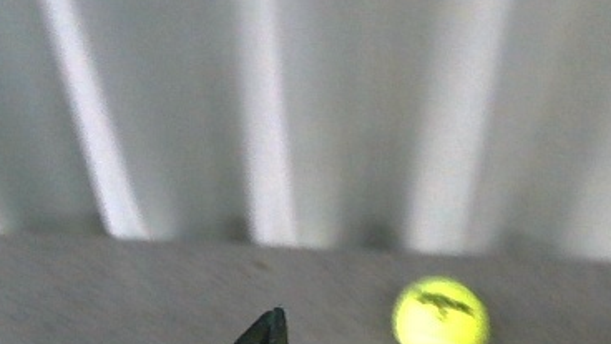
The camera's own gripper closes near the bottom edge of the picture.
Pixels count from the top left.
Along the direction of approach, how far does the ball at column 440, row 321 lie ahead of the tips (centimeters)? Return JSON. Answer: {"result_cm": 30.7}
